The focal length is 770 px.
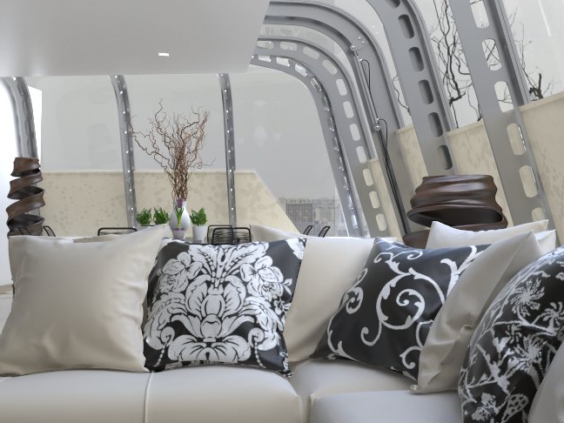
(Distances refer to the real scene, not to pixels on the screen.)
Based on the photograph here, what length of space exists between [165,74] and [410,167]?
15.5ft

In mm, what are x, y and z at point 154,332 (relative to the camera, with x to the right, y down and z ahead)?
(-430, 410, 2669)

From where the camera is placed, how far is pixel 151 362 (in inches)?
104

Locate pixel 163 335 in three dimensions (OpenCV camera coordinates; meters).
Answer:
(-0.40, 0.42, 2.65)

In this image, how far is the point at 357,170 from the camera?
9667 mm

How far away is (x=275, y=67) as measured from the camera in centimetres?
1042

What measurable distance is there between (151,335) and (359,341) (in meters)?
0.71

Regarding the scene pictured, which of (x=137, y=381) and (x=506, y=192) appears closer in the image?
(x=137, y=381)

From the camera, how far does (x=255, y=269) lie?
8.97 ft

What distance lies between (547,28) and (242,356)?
3.03 meters

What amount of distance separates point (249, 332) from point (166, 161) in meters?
9.41

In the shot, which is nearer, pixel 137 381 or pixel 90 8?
pixel 137 381

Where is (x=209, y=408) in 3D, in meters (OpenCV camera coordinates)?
(-0.21, 0.57, 2.29)

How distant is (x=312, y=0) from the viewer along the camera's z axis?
25.8 ft

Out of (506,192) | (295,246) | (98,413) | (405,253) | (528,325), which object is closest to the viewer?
(528,325)

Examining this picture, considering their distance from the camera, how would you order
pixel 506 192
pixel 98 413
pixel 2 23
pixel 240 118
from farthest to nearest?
pixel 240 118 → pixel 2 23 → pixel 506 192 → pixel 98 413

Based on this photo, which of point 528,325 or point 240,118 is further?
point 240,118

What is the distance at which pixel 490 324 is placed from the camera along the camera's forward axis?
1.82 meters

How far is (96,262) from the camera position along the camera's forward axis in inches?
106

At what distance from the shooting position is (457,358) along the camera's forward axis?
7.02ft

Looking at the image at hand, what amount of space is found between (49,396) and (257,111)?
932cm

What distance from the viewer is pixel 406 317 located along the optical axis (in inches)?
96.4

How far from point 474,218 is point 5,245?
853cm
